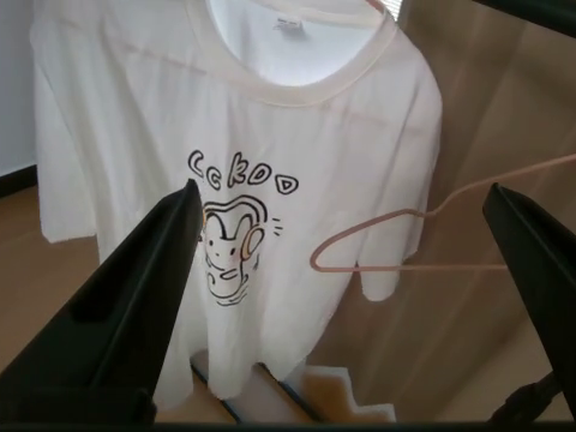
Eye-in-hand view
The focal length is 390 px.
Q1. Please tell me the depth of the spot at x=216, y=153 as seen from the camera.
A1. 46.3 cm.

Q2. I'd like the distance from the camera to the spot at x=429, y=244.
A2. 67.5 cm.

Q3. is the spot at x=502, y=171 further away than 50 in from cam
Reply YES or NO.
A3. NO.

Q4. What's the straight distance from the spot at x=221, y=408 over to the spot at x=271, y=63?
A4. 106.0 cm.

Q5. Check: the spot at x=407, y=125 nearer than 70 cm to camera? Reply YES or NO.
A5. YES.

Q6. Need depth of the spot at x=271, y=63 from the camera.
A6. 42.1 cm.

